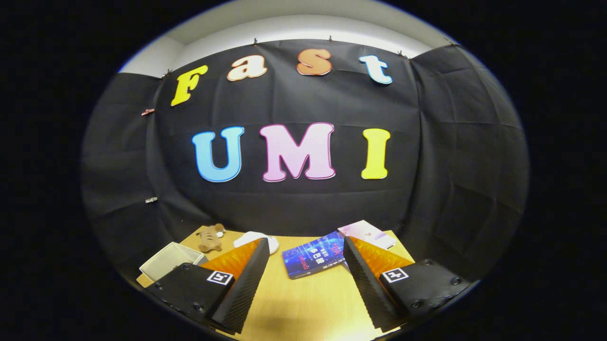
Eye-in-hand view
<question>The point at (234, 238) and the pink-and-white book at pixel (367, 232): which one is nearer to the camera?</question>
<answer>The pink-and-white book at pixel (367, 232).</answer>
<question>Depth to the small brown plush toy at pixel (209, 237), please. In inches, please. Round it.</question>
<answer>~23 inches.</answer>
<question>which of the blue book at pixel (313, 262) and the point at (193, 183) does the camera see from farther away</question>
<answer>The point at (193, 183).</answer>
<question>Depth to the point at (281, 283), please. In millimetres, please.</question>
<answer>~412 millimetres.</answer>
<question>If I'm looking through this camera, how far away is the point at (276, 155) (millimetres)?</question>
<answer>~740 millimetres.</answer>
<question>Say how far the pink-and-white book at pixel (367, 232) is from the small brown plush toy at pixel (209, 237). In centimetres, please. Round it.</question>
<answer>~73 centimetres.</answer>
